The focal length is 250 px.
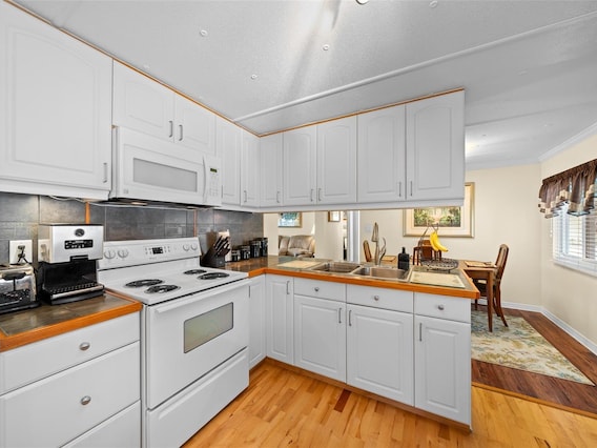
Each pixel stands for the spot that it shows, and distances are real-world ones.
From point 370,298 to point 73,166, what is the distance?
206cm

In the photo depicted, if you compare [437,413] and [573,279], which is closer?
[437,413]

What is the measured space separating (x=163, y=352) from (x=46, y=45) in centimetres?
174

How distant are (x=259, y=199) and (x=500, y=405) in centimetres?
272

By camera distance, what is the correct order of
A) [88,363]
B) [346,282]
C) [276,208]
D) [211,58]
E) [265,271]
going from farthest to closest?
[276,208]
[265,271]
[346,282]
[211,58]
[88,363]

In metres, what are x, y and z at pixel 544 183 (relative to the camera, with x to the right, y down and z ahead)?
(3.43, -0.56, 3.58)

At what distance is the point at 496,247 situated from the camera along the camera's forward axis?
13.7 feet

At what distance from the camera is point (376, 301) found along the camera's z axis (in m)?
1.88

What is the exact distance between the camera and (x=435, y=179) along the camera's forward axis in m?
2.04

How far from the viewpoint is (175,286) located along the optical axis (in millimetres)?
1580

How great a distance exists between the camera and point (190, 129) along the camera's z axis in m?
2.07

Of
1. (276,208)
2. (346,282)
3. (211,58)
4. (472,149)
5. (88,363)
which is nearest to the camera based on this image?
(88,363)

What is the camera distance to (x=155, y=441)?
134 centimetres

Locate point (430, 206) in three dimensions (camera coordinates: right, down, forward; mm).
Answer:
(1070, -140, 2074)

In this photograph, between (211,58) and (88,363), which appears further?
(211,58)

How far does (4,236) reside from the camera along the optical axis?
134 cm

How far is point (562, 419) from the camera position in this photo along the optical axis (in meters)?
1.77

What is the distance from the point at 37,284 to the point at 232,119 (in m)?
1.93

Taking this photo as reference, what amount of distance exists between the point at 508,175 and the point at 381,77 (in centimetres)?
361

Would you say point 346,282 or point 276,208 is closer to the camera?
point 346,282

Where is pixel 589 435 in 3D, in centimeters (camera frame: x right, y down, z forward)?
(184, 134, 163)

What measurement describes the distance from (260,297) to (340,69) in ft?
6.28

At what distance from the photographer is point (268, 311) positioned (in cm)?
234
